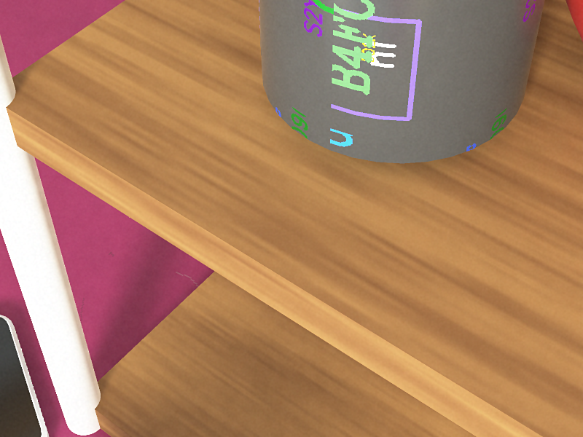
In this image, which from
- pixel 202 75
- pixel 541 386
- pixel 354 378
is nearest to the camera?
pixel 541 386

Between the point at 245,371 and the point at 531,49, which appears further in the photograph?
the point at 245,371

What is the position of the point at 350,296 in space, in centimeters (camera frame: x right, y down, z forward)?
(1.4, 1.9, 24.2)

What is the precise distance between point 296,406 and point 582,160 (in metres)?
0.181

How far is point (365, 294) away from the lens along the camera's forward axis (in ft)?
0.796

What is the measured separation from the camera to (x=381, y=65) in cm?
24.0

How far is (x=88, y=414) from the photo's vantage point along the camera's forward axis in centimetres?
40.9

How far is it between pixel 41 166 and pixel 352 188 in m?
0.294

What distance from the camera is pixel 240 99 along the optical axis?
28.9 cm

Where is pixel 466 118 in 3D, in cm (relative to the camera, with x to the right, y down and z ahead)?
(4.4, -2.5, 25.6)

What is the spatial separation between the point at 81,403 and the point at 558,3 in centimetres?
23.3

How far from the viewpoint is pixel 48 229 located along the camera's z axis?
1.085ft

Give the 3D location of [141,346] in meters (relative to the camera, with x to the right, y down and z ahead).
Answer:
(-0.063, 0.054, 0.429)

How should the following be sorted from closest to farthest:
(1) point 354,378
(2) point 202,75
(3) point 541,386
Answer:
(3) point 541,386
(2) point 202,75
(1) point 354,378

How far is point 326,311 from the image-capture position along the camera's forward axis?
24.3 centimetres

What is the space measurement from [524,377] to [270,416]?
19.4 cm

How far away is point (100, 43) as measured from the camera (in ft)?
1.005

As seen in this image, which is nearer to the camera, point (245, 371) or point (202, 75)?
point (202, 75)

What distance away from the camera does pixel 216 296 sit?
0.446 metres

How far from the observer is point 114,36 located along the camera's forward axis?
309 mm

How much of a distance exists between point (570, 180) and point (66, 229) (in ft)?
0.954

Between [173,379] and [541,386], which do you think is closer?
[541,386]
